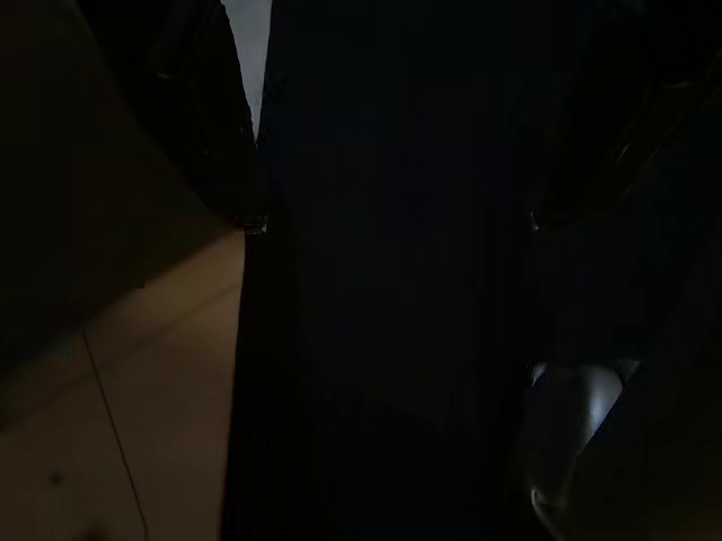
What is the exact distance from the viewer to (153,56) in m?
0.072

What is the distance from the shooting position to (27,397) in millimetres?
859

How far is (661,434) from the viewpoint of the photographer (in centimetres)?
15.7

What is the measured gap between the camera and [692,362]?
0.143 meters

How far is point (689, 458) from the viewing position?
0.145 meters

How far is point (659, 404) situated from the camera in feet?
0.518

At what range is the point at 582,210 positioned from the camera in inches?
3.88

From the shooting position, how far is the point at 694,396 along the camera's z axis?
14.2cm
